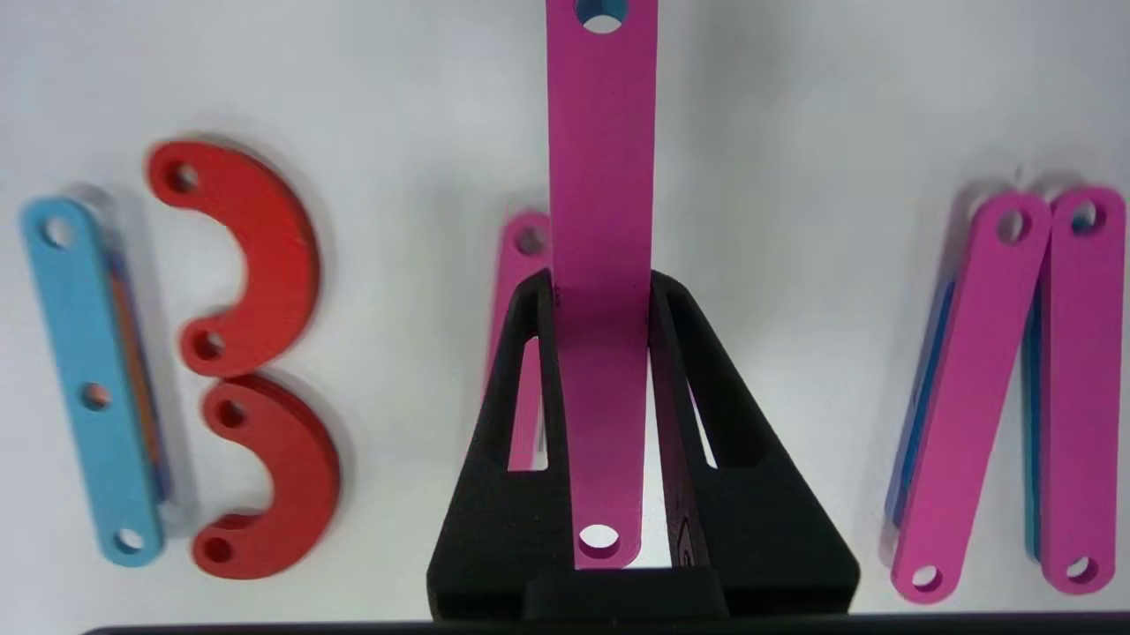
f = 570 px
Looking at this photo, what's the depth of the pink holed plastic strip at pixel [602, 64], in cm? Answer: 10.4 cm, roughly.
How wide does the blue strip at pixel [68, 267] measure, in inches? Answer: My estimate is 0.9 in.
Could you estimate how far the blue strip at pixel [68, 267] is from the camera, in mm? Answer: That's 165 mm.
